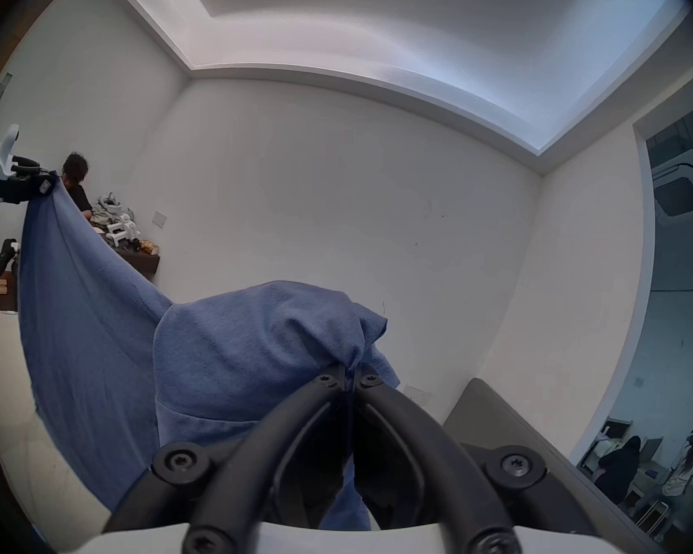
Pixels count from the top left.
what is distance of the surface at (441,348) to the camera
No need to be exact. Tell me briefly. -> About 124 cm from the camera.
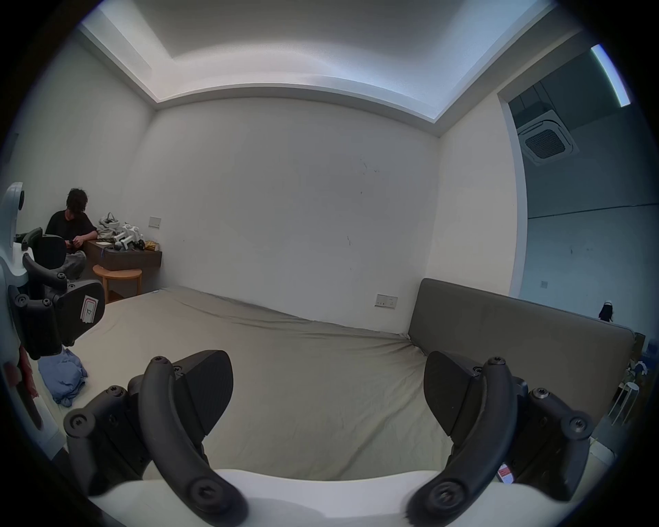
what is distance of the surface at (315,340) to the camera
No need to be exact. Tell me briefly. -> About 111 cm from the camera.
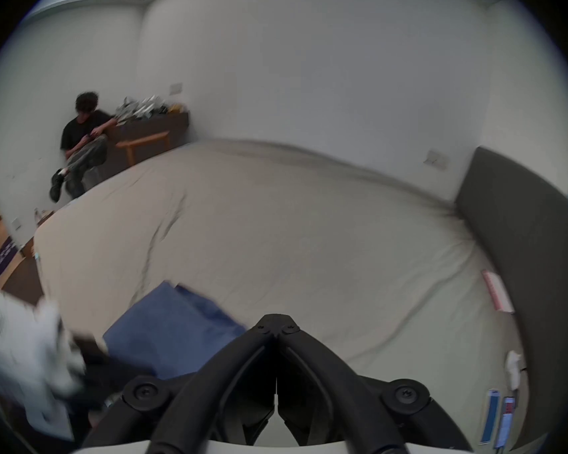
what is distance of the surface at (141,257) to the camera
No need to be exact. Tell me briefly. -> About 37 cm from the camera.
